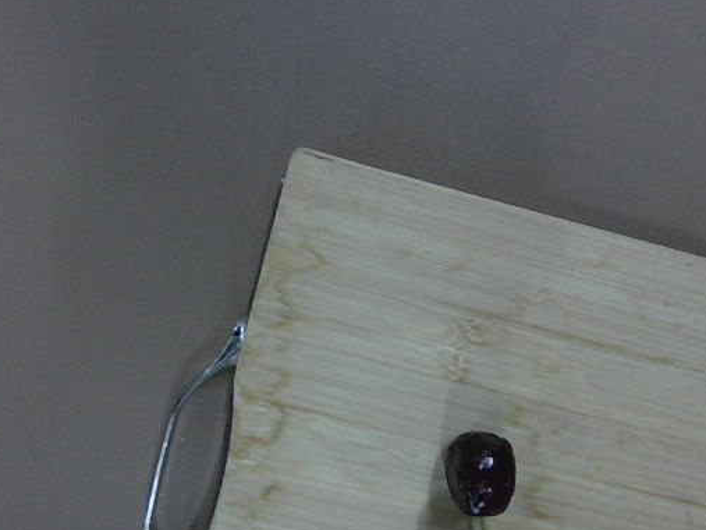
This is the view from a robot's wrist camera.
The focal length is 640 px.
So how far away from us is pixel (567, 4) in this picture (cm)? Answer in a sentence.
Measured from the camera, pixel (567, 4) is 22.8 centimeters away.
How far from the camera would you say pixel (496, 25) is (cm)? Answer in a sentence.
Seen from the camera, pixel (496, 25) lies at a depth of 22.8 centimeters.
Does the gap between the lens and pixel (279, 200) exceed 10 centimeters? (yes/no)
Yes
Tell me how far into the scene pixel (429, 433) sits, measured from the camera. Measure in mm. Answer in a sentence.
Along the camera's viewing axis, pixel (429, 433) is 227 millimeters out.
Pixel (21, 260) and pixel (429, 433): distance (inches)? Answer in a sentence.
The distance of pixel (21, 260) from pixel (429, 433) is about 6.1 inches.
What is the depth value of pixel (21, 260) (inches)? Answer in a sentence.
Pixel (21, 260) sits 9.1 inches from the camera.
